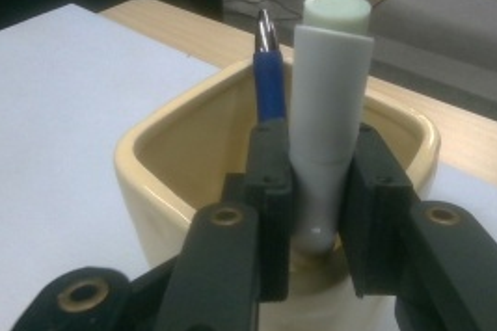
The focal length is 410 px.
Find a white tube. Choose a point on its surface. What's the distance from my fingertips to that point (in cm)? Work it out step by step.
Where the fingertips would meet: at (305, 148), depth: about 11.2 cm
White tube: at (332, 58), depth: about 7.1 cm
Forward = object depth - fingertip depth = 7.1 - 11.2 = -4.1 cm
Right of the fingertips: about 0.2 cm
Down from the fingertips: about -1.8 cm
Total distance = sqrt(forward^2 + right^2 + down^2) = sqrt((-4.1)^2 + 0.2^2 + (-1.8)^2) = 4.5 cm
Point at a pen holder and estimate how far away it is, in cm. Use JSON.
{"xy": [179, 151], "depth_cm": 14.6}
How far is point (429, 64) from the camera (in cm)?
160.1
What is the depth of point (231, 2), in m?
2.044
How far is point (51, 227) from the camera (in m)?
0.234
